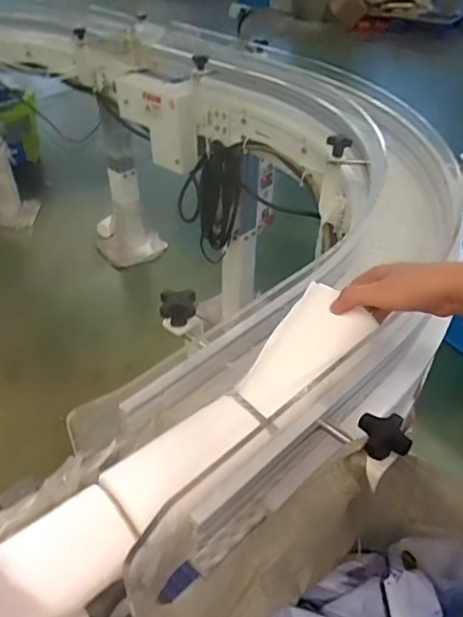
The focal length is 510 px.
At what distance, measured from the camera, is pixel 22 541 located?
381mm

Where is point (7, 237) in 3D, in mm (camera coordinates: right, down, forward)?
(-975, -307, 2194)

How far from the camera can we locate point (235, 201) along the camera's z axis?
1.55m

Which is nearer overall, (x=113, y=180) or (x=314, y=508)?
(x=314, y=508)

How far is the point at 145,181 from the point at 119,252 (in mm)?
333

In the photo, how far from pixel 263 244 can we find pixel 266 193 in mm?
463

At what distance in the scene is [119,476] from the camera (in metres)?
0.43

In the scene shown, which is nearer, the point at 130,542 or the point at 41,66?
the point at 130,542

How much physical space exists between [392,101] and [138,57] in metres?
0.89

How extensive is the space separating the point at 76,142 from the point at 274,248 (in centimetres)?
91.2

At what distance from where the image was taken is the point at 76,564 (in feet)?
1.22

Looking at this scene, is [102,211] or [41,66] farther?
[102,211]

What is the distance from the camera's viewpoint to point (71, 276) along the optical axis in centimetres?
215.1

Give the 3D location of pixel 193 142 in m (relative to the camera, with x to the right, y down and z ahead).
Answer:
(-0.116, -0.499, 1.548)

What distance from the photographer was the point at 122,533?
39.6 cm

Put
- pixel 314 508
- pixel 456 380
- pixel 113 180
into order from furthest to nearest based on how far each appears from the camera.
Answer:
1. pixel 113 180
2. pixel 456 380
3. pixel 314 508

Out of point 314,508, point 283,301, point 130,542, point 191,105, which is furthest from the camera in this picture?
point 191,105

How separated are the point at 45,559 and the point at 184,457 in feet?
0.45

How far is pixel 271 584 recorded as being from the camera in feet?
1.46

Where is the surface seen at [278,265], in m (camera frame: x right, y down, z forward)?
(0.199, -0.185, 2.203)

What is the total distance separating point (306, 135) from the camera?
1.24 meters

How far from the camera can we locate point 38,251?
2155mm

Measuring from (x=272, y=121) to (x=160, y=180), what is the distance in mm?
853
